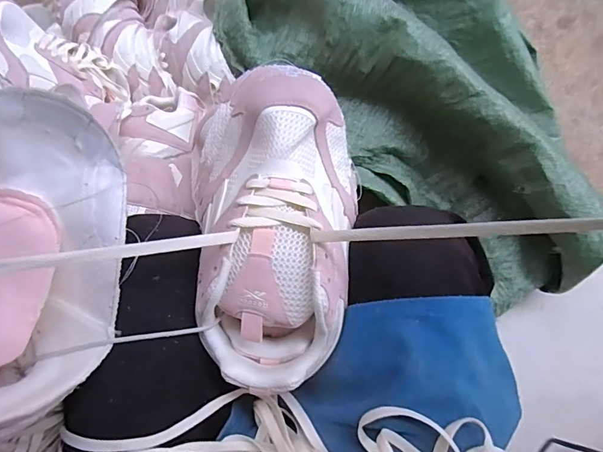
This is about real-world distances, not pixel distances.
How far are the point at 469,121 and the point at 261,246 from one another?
0.417 metres

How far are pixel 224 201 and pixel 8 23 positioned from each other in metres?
0.452

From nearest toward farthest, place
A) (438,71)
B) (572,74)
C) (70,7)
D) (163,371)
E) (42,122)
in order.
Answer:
(42,122), (163,371), (438,71), (70,7), (572,74)

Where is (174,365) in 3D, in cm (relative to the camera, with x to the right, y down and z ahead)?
(-9.6, 10.5, 31.2)

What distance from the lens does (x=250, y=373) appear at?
0.311m

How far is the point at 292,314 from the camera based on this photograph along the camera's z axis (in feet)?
0.989

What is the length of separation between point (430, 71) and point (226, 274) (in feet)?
1.478

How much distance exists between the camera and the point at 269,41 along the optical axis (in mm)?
697

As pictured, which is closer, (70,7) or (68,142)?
(68,142)

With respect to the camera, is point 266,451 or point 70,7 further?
point 70,7

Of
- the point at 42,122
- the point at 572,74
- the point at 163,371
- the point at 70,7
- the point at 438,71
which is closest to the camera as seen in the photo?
the point at 42,122

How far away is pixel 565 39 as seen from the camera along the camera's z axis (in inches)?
35.30

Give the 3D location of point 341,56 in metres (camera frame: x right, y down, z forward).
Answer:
(0.059, -0.255, 0.641)

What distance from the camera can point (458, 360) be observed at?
310 millimetres

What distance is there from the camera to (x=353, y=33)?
61.0cm

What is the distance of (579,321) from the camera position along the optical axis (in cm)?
74.9

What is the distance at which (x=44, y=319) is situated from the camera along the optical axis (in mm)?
317

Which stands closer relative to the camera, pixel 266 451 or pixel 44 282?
pixel 44 282

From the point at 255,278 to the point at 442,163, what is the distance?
1.688ft

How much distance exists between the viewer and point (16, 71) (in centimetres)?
52.8

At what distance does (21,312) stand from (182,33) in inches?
21.31

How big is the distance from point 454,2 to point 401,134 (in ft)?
0.705

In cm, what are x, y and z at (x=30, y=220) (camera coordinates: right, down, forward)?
(-19.1, -0.4, 28.5)
